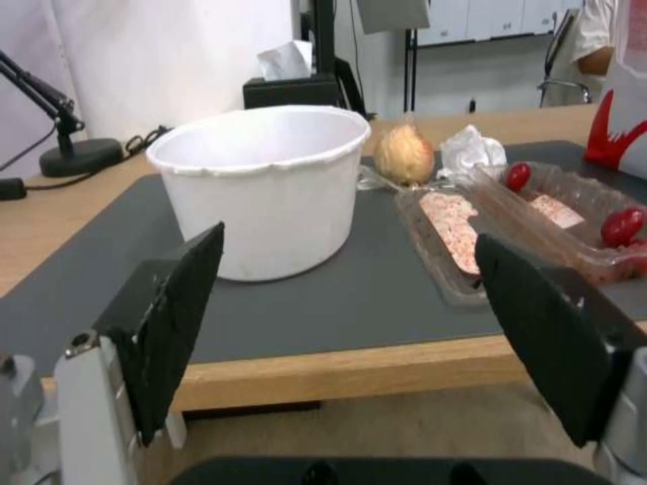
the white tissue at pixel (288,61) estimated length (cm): 11.9
